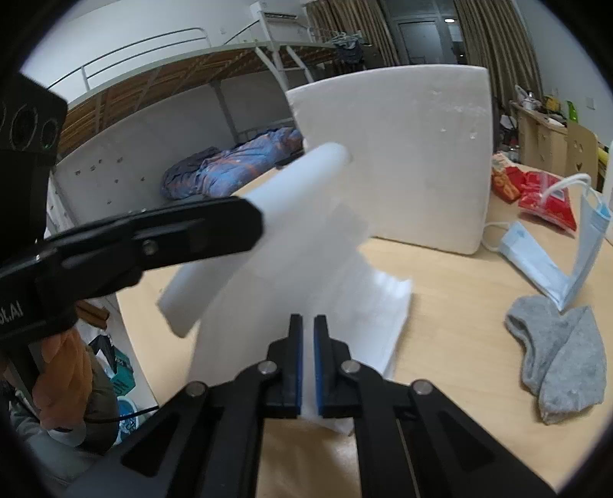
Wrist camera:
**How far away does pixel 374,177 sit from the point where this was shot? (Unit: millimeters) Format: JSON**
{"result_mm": 187}

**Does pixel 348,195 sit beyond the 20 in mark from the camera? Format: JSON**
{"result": false}

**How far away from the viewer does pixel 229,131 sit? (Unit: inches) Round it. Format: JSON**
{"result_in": 88}

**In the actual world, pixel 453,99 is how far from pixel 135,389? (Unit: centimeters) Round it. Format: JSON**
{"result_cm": 170}

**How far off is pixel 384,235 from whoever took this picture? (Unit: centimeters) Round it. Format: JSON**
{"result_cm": 23}

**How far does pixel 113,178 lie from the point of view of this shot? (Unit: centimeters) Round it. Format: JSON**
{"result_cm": 146}

